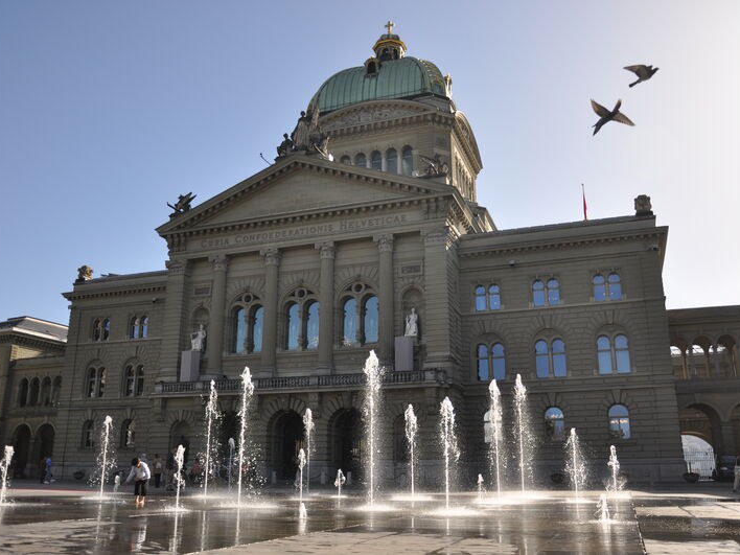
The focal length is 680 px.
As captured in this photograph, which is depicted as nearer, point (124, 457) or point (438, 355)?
point (438, 355)

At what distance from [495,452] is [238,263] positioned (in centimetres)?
2090

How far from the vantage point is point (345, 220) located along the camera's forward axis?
43.7m

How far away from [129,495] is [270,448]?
11731mm

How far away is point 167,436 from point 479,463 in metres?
19.5

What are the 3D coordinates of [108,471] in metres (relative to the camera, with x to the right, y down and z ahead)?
(-18.50, 13.74, 48.00)

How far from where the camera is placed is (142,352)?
51.2 m

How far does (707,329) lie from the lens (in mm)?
43252

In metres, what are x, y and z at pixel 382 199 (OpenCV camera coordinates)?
(0.75, -4.92, 42.66)

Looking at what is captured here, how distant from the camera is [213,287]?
46.0 meters

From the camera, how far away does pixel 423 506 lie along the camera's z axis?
22.2 meters

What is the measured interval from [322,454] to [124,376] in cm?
2028

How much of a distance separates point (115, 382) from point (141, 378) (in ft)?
7.30

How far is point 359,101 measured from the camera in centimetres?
5806

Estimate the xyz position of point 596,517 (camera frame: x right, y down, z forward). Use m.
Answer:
(5.57, 5.92, 16.74)

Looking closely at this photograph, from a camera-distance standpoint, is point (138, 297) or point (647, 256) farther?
point (138, 297)

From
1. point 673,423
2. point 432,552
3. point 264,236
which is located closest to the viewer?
point 432,552

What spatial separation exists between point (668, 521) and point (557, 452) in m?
24.3

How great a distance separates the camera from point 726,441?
40721 mm

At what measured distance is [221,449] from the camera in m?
42.1

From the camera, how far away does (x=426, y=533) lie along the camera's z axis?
13.2 metres

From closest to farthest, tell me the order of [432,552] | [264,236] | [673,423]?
[432,552]
[673,423]
[264,236]

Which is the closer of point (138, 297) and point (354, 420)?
point (354, 420)
